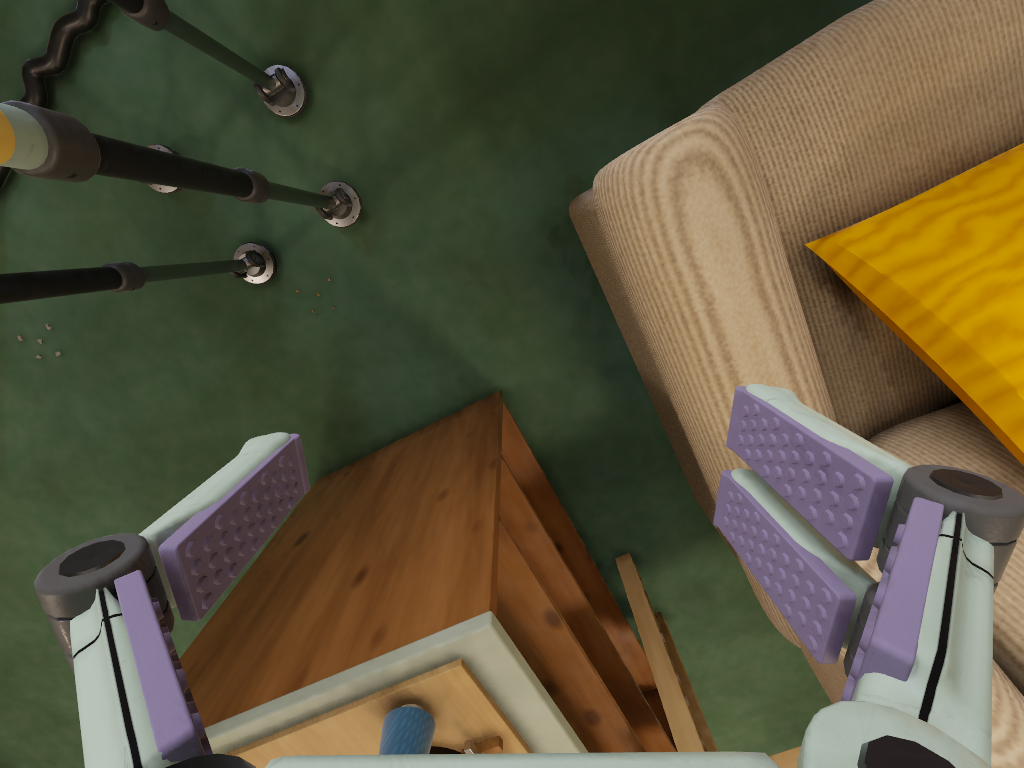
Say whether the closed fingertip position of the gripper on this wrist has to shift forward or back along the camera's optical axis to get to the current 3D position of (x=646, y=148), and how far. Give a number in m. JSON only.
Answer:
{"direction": "forward", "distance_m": 0.352}

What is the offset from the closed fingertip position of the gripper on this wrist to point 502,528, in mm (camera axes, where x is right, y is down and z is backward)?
(-15, 201, -556)

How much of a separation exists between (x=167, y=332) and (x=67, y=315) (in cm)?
24.4

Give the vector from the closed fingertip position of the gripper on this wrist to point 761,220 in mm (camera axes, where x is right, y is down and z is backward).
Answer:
(281, -206, -372)

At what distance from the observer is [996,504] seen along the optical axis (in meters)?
0.067

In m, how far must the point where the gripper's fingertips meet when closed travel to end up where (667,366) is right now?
0.520

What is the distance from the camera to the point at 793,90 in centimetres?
57.1

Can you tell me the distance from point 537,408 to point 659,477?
0.419m

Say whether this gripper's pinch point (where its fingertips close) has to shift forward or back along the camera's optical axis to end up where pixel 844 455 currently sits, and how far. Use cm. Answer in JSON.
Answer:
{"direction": "back", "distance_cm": 4.5}

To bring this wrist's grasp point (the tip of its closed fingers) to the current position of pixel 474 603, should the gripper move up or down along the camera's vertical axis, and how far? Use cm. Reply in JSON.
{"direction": "down", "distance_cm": 23.6}

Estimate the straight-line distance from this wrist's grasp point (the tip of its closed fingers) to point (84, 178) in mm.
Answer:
484

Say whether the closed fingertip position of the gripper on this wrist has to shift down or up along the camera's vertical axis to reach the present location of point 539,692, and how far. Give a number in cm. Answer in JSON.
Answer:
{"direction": "down", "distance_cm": 33.5}

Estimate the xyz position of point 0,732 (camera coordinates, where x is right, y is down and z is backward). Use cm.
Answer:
(-186.0, 126.7, -161.2)

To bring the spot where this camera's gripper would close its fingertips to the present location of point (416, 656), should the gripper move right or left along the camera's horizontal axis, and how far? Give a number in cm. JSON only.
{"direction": "left", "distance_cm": 10.6}

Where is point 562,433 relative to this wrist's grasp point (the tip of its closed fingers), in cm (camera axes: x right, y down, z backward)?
(14.0, 11.7, -110.9)

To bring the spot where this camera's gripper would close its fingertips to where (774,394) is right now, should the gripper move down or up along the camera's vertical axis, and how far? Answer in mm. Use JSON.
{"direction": "up", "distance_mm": 19}

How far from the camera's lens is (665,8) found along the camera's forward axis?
923 mm

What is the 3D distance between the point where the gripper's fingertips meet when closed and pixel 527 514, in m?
0.822

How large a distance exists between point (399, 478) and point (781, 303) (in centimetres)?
79.0

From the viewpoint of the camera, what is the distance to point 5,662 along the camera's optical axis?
1501mm
